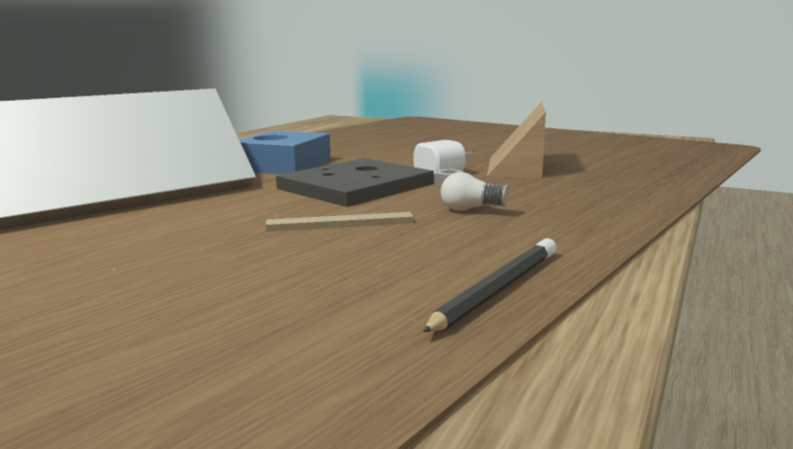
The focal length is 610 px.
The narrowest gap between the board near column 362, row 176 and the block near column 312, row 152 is 26 millimeters.
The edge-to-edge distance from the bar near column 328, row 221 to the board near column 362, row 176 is 34 millimeters.
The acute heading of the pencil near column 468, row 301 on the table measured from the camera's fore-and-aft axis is 36 degrees.
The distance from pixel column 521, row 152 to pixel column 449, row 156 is 56 millimeters.
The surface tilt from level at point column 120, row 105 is 46 degrees.
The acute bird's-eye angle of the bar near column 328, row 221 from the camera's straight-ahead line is 81 degrees.
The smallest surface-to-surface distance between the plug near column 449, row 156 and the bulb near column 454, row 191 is 73 millimeters.
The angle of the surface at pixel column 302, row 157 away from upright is 0 degrees.
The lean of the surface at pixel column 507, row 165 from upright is 1 degree.
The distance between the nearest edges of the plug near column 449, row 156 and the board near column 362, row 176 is 9 millimeters.
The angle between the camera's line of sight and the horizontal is 17 degrees.
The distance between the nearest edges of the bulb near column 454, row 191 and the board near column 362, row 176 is 48 millimeters.
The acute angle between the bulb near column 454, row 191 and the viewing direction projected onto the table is 67 degrees.
